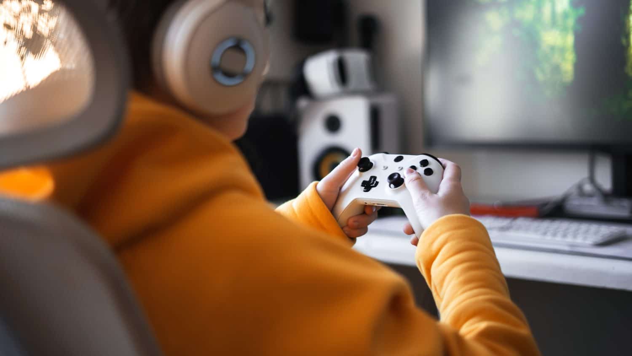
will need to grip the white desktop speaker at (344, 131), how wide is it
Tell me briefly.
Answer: The width across the white desktop speaker at (344, 131) works out to 14cm.
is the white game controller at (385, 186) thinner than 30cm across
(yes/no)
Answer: Yes.
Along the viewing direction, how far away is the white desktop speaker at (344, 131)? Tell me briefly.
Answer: In camera coordinates, the white desktop speaker at (344, 131) has a depth of 181cm.
